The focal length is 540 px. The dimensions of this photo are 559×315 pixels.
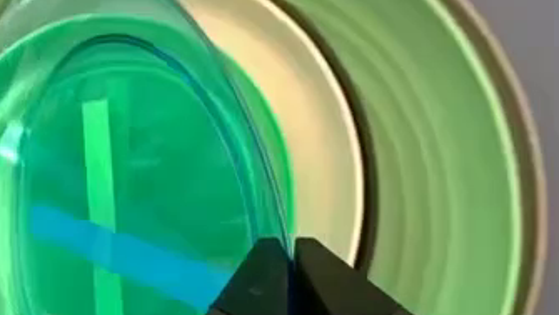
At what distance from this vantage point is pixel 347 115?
7.86 inches

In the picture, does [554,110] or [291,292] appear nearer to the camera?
[291,292]

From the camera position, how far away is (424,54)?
0.213 meters

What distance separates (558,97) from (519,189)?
0.051 meters

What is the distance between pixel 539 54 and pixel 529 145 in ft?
0.149

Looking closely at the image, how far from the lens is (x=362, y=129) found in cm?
20.0

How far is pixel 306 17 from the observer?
0.692ft

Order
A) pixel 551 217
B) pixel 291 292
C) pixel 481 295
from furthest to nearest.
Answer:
1. pixel 551 217
2. pixel 481 295
3. pixel 291 292

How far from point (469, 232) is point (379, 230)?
0.103ft

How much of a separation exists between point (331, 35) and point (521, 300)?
0.397 ft

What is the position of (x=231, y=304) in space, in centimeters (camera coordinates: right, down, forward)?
(-0.7, 2.1, 7.5)

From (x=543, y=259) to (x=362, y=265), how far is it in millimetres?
72

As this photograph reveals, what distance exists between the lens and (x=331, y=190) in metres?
0.199

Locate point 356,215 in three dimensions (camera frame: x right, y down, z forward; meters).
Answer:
(0.026, 0.021, 0.193)

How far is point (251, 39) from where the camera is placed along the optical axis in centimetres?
21.4

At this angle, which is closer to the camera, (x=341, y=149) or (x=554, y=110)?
(x=341, y=149)

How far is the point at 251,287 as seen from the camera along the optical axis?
8.1 centimetres

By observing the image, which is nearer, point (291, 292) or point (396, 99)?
point (291, 292)

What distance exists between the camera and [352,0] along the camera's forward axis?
22.3 centimetres

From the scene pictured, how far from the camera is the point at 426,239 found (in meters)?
0.201

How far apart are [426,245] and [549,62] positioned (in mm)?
94

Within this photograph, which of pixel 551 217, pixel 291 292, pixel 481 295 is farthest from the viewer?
pixel 551 217

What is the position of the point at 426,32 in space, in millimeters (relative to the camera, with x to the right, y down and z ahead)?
(55, -47, 213)
